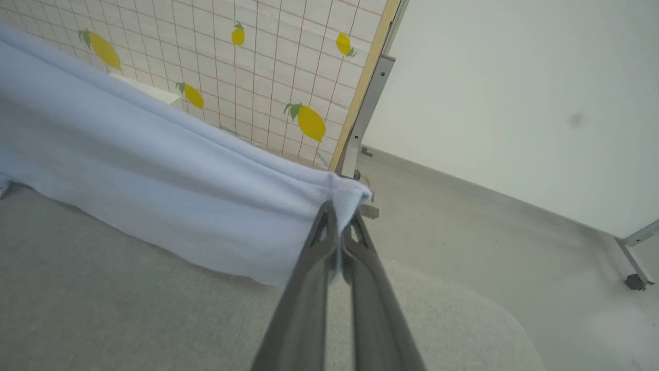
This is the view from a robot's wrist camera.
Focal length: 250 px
Question: what's the real distance pixel <512, 30> to the plain white wall at <514, 102>
In cm, please. Number only.
Answer: 19.4

Question: please estimate depth for the plain white wall at <514, 102>
In cm, please. Number only.
Answer: 70.0

Question: camera to pixel <483, 140> distance pls
In cm, please. Number only.
Answer: 79.8

Question: Need depth of pixel <512, 30> from the camera. In cm, please. Number only.
Answer: 59.2

